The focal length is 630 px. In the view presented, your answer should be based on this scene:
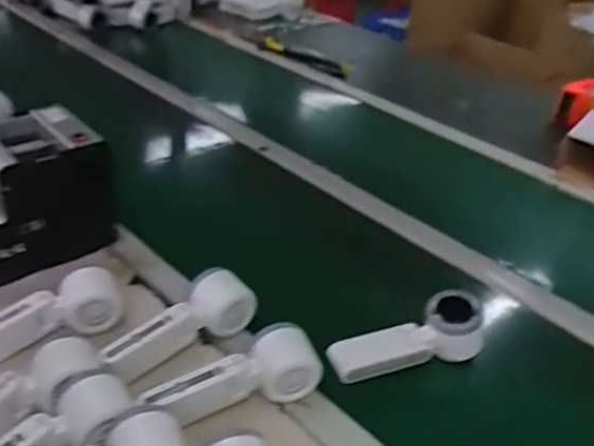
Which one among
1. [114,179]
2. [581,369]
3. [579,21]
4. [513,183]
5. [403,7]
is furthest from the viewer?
[403,7]

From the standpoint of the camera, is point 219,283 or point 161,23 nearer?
point 219,283

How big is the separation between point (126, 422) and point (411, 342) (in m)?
0.295

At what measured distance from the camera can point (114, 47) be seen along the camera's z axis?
4.494 feet

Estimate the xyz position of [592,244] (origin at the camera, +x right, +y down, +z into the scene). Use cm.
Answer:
(62.0, 4.5, 134.2)

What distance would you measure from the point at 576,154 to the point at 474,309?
0.513m

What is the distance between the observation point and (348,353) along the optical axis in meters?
0.636

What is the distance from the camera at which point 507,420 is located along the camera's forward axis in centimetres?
79.8

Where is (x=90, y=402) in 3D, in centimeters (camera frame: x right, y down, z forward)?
(-17.5, 15.2, 52.8)

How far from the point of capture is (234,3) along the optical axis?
140.5cm

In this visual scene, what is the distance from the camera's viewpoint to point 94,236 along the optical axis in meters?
0.710

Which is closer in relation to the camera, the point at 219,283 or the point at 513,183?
the point at 219,283

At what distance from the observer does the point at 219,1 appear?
4.712ft

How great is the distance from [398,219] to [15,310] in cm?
56.2

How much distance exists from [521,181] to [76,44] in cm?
97.1

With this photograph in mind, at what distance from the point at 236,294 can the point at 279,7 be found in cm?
102.8

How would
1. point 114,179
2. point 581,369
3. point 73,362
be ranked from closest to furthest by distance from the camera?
point 73,362 < point 114,179 < point 581,369

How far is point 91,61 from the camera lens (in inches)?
51.79

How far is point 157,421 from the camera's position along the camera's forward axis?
0.505m

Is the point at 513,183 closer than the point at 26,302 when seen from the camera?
No

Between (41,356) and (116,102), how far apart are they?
942 millimetres

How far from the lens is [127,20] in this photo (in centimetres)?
130.9

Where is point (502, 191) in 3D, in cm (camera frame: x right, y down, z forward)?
(42.6, -6.4, 132.2)
